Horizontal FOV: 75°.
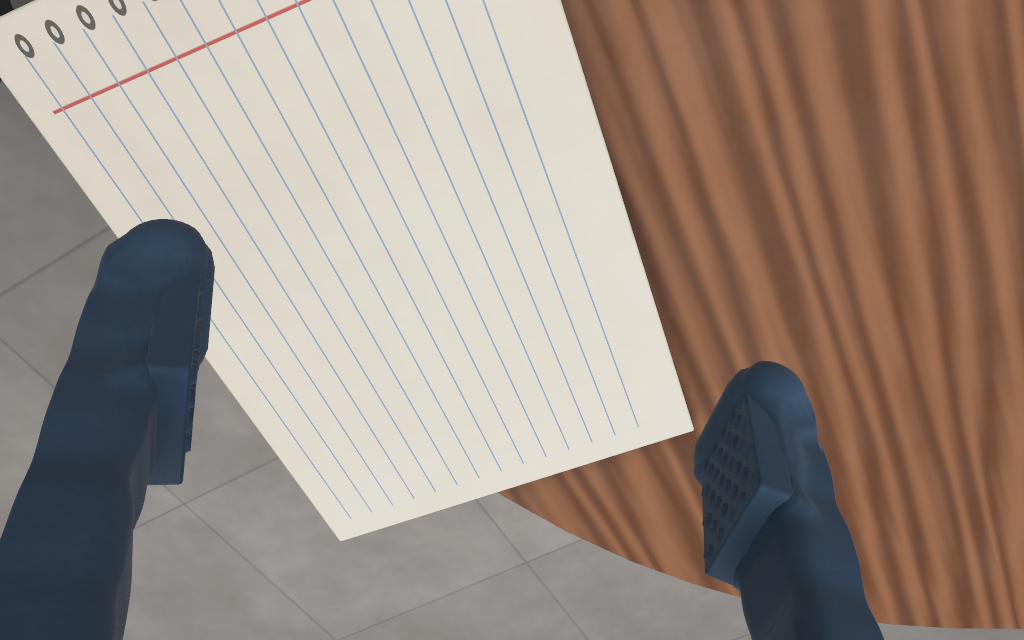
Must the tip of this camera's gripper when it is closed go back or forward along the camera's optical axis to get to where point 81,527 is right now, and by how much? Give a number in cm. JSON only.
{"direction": "back", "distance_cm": 6.8}

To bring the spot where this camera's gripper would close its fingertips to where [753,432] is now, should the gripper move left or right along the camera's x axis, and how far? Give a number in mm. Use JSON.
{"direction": "right", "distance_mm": 49}

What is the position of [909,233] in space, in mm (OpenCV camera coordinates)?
(230, -50, 388)

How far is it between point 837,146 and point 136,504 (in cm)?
37.4

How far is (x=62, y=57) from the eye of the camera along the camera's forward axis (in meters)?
0.313

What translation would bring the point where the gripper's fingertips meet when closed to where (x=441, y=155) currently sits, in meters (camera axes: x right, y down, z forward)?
(-0.029, -0.091, 0.208)

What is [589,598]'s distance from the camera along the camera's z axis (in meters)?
1.667

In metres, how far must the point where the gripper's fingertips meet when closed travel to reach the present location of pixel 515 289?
0.249

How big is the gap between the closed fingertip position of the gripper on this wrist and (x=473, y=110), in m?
0.227

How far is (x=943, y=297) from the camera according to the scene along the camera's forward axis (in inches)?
16.16

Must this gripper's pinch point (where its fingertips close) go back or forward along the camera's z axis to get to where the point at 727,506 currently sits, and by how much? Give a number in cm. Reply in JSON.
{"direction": "back", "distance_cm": 1.9}

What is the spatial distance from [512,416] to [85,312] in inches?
13.51

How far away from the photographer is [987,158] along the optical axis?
36.8cm

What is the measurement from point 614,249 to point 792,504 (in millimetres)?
278

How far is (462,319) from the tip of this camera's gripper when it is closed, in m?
0.257

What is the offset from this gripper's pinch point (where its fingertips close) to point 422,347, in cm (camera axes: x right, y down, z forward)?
(-4.7, 0.9, 26.4)

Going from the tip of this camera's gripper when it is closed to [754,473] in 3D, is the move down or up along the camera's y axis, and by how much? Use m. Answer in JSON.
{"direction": "down", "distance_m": 0.018}

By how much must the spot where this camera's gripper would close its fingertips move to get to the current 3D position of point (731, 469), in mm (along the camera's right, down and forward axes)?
(47, 20, -14)

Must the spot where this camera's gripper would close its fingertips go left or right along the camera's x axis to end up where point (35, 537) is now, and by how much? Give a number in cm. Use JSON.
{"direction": "left", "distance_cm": 3.9}

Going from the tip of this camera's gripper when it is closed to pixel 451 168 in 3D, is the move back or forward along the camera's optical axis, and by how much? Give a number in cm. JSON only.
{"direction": "forward", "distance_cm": 21.2}
